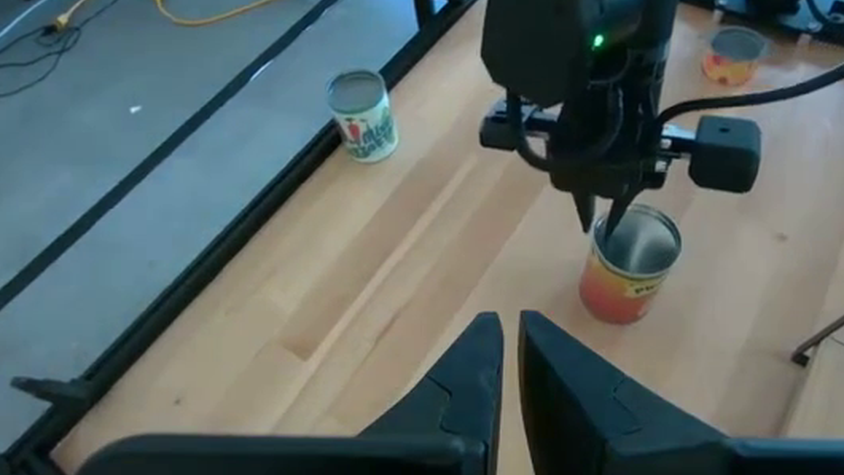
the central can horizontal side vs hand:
Right
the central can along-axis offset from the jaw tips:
27 centimeters
